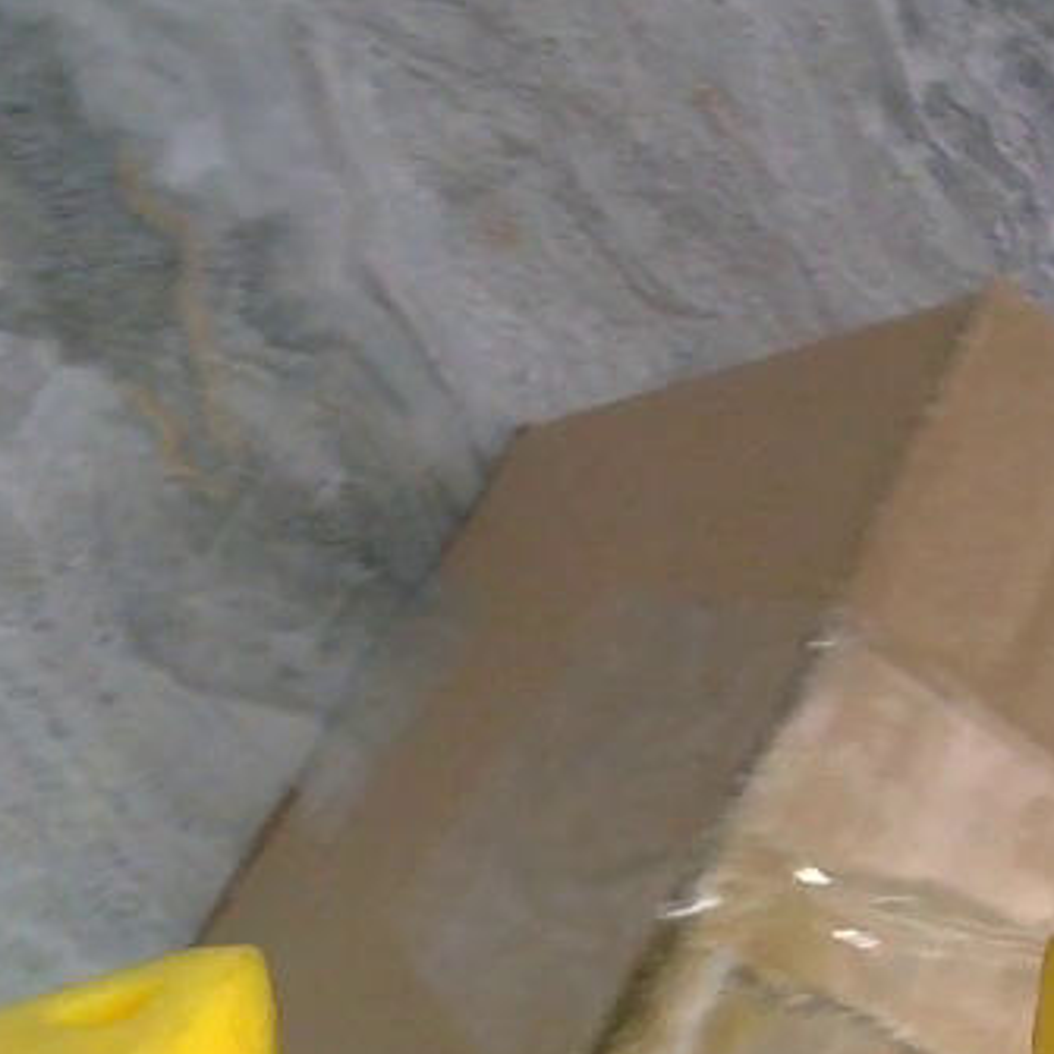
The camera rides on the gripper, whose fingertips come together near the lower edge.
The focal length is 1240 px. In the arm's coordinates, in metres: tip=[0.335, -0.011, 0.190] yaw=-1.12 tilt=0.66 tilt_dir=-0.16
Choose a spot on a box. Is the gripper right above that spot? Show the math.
Box: pixel (879, 659)
Spot straight below the gripper: (330, 796)
Gap right in the picture ≈ 0.041 m
Gap up in the picture ≈ 0.026 m
Picture right, in the arm's axes = (cos(yaw), sin(yaw)) = (cos(-1.12), sin(-1.12)) = (0.436, -0.900)
Picture up, in the arm's axes = (-sin(yaw), cos(yaw)) = (0.900, 0.436)
Move = gap right * picture right + gap up * picture up = 0.041 * (0.436, -0.900) + 0.026 * (0.900, 0.436) = (0.041, -0.026) m
New position = tip + move = (0.335, -0.011) + (0.041, -0.026) = (0.376, -0.037) m
Length of the move = sqrt(0.041^2 + (-0.026)^2) = 0.049 m
Lined up (within 0.02 m)? 0.049 >= 0.02, so no
